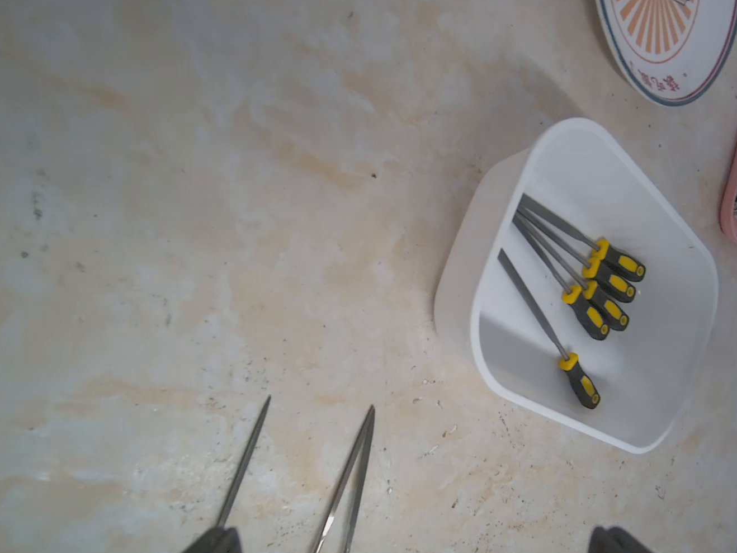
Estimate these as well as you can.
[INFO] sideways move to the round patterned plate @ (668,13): 0.226 m to the right
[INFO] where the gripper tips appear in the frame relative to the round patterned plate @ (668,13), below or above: below
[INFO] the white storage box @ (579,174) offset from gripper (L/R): 0.127 m to the right
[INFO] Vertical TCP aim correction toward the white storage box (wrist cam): up
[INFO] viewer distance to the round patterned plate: 0.315 m
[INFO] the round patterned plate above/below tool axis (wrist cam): 0.161 m up
